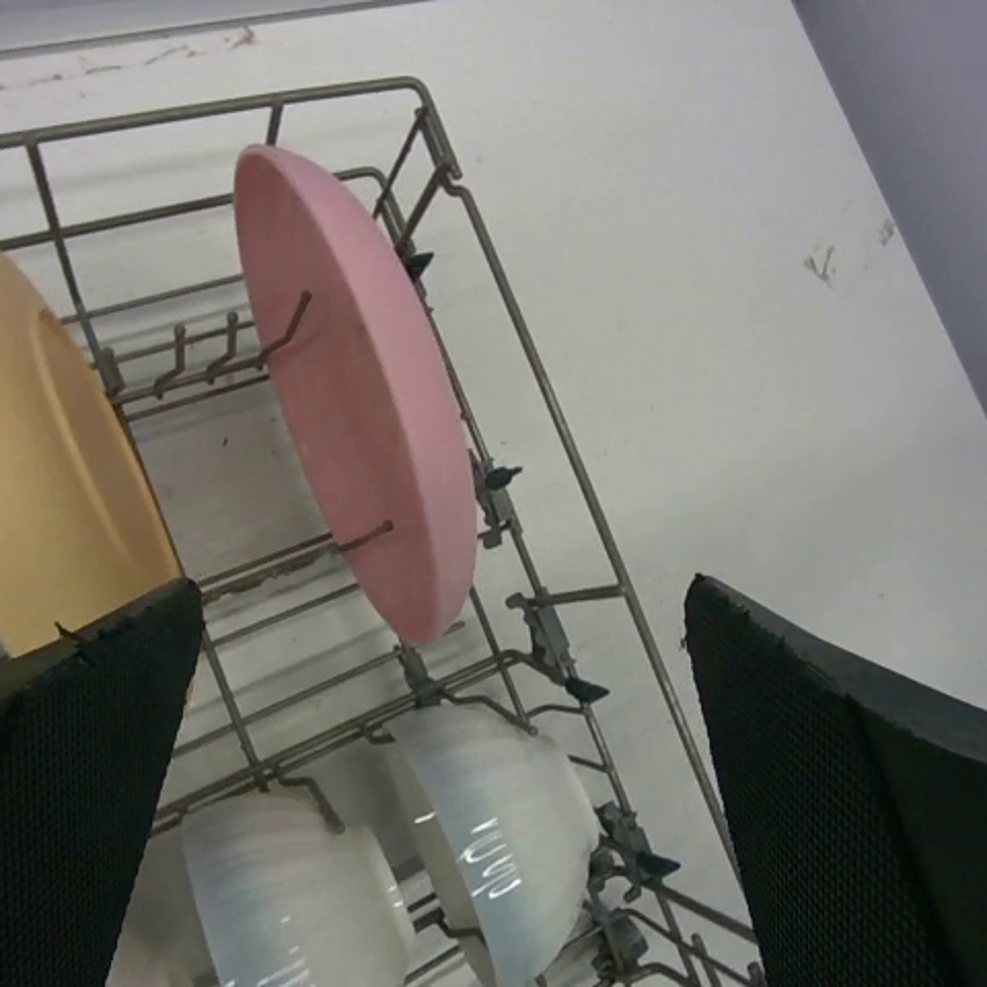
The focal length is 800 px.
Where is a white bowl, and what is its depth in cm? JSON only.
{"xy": [494, 800], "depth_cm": 30.4}
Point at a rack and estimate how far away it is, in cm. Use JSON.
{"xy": [626, 872], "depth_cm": 40.2}
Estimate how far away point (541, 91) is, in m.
0.541
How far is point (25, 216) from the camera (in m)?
0.417
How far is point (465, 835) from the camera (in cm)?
29.5
